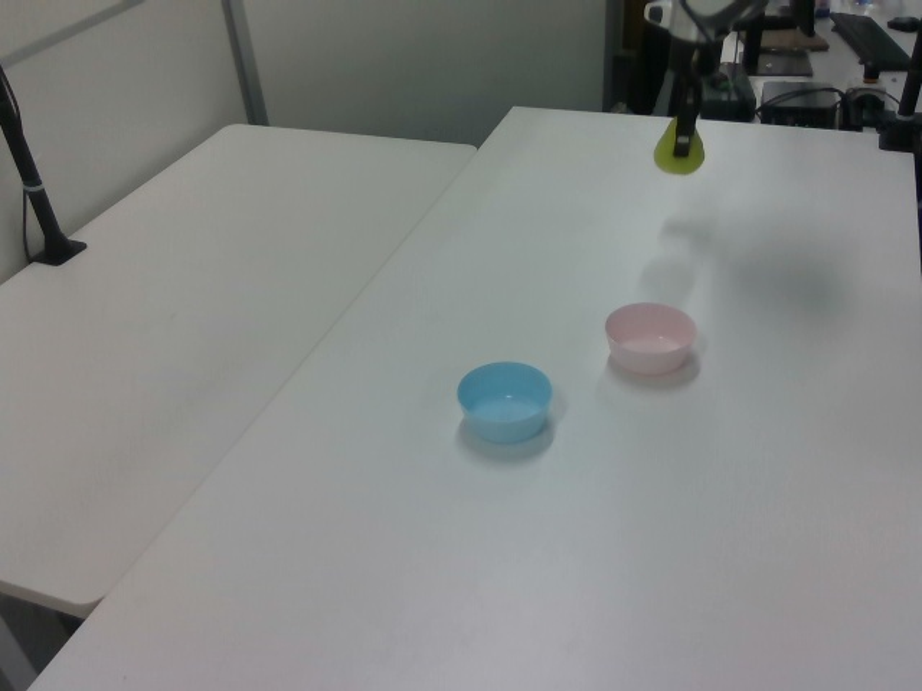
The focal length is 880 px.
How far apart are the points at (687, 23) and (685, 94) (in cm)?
10.2
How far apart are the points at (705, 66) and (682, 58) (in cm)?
3.6
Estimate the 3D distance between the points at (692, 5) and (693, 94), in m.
0.194
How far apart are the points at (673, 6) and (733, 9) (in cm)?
17.1
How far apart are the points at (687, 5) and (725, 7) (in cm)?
5.2
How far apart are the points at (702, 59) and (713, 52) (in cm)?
1.9
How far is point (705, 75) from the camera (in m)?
1.276
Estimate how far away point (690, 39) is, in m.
1.239
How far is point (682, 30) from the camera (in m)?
1.240
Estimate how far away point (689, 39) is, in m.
1.240
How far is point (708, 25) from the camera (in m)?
1.122
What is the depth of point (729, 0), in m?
1.076
